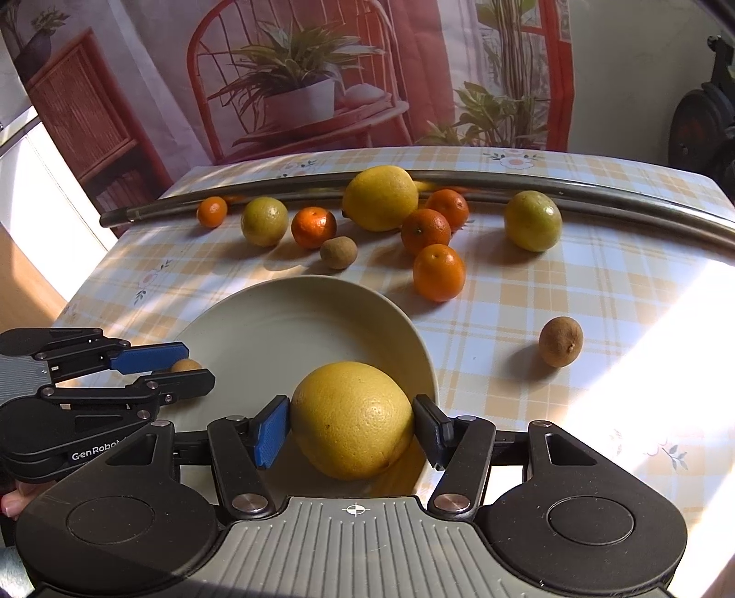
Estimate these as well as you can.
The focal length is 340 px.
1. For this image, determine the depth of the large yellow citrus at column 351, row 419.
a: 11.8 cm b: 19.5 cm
a
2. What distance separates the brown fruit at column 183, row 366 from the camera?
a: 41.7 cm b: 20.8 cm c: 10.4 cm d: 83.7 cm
b
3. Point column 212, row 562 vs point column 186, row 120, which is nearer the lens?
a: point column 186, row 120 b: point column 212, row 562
b
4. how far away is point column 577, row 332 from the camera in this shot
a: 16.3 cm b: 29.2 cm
a
